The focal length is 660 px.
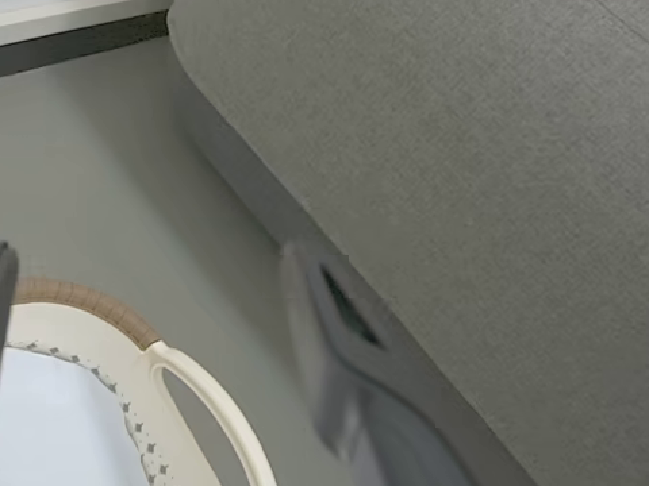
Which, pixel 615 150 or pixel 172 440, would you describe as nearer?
pixel 172 440

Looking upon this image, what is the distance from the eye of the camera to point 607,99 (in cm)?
38.9

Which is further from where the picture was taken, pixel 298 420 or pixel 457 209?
pixel 298 420

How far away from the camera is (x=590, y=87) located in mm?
391

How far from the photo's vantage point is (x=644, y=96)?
38.7cm

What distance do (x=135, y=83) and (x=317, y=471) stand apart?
403 mm

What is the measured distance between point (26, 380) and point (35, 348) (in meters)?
0.02

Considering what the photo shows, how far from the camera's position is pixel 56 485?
33.6 cm

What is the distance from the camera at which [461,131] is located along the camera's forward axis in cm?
42.2

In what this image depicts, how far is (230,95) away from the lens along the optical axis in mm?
513

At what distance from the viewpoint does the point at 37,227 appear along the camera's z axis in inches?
19.61

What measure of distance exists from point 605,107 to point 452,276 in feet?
0.43

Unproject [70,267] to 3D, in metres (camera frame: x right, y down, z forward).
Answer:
(-0.194, 0.021, 0.493)

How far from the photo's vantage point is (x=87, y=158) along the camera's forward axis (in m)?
0.56

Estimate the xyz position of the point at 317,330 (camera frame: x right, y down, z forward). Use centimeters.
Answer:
(-0.1, 1.2, 9.2)

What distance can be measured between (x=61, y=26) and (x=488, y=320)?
0.43 metres

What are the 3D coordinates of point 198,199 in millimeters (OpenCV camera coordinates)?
(-114, -40, 607)

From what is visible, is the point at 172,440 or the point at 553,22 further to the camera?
the point at 553,22

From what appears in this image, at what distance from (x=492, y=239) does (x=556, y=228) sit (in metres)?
0.04

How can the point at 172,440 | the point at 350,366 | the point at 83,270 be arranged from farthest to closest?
the point at 83,270
the point at 172,440
the point at 350,366

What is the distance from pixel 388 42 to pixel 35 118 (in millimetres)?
323

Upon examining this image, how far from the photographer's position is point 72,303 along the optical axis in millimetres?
319

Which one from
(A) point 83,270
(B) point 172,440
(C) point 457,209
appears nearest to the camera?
(B) point 172,440
